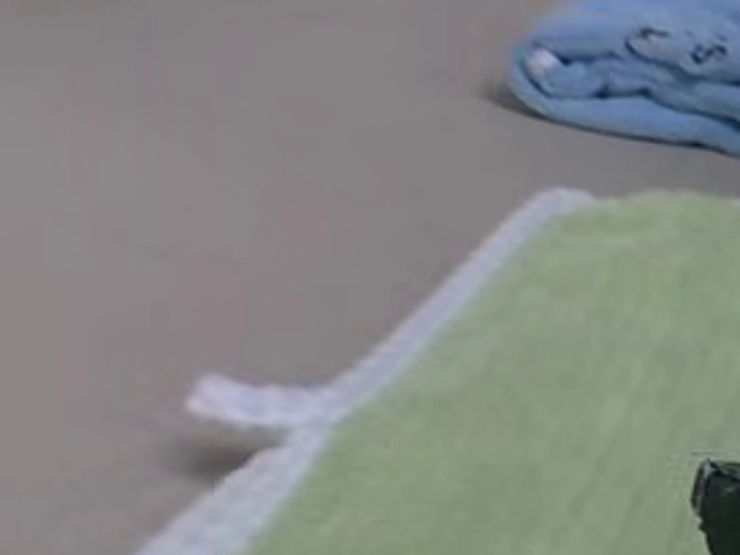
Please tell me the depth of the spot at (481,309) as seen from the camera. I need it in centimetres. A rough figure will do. Roughly 35 cm.
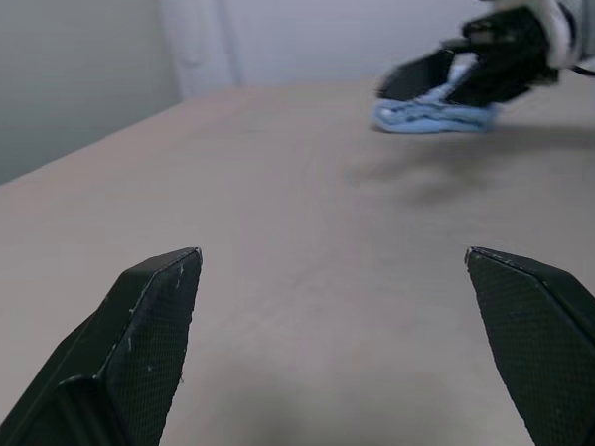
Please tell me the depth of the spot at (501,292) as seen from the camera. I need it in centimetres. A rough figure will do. Roughly 9 cm.
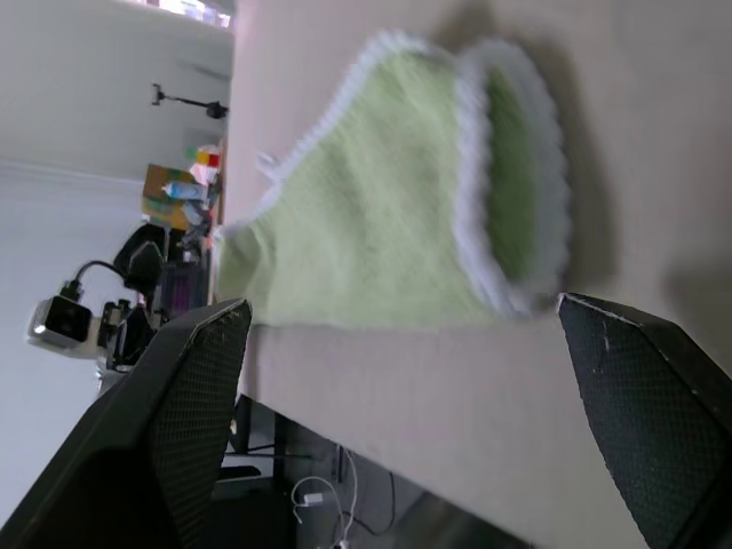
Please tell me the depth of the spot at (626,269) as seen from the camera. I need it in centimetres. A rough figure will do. Roughly 11 cm.
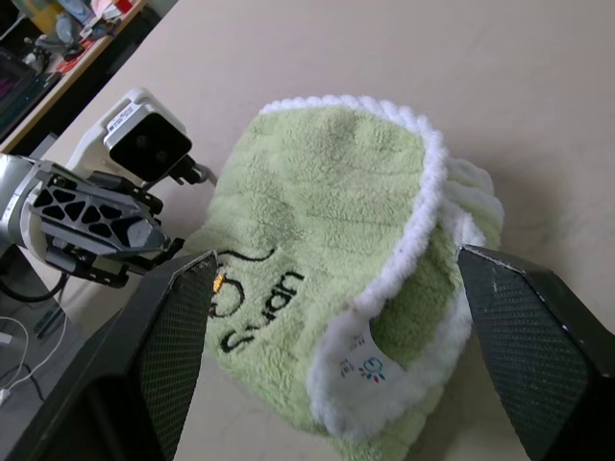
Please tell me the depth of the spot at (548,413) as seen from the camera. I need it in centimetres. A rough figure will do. Roughly 7 cm.
